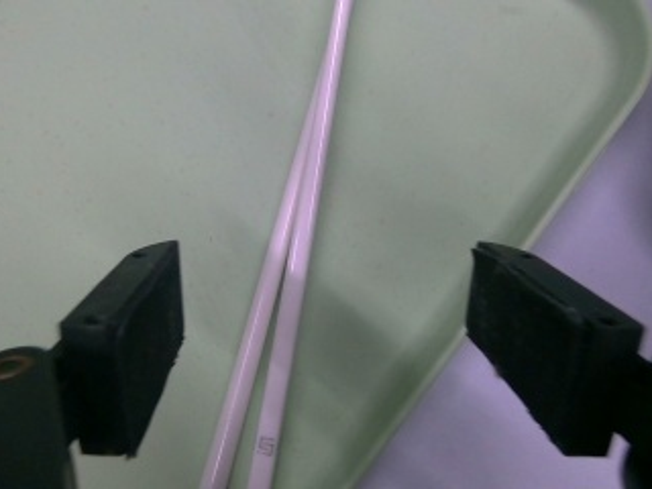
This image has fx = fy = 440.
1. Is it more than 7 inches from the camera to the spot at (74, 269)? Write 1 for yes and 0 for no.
0
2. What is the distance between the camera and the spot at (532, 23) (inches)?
6.0 inches
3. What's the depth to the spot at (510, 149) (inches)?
5.7 inches
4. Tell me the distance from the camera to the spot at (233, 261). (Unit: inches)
5.4 inches
